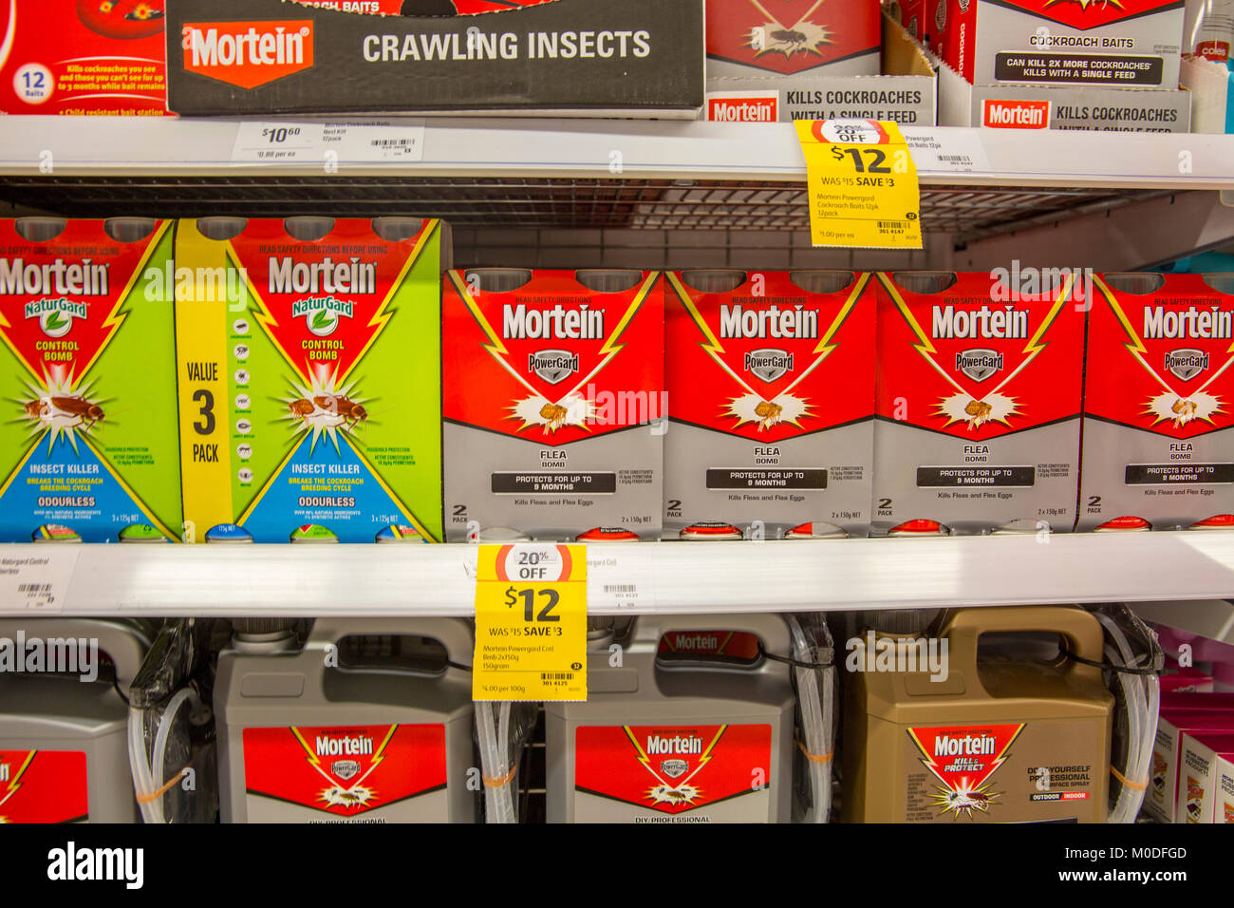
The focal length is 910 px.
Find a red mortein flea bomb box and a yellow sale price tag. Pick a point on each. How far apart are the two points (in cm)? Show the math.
Red mortein flea bomb box: pixel (553, 402), depth: about 48.4 cm
Yellow sale price tag: pixel (531, 623), depth: about 44.9 cm
Gap in the image plane: about 11.2 cm
Depth gap = 48.4 - 44.9 = 3.5 cm
Straight-line distance = sqrt(gap in the image plane^2 + depth gap^2) = sqrt(11.2^2 + 3.5^2) = 11.7 cm
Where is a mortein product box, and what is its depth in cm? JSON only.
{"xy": [308, 376], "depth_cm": 47.6}
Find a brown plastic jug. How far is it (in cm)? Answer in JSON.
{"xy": [976, 724], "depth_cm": 52.3}
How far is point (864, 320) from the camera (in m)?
0.493
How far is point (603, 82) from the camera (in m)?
0.444
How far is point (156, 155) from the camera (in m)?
0.439
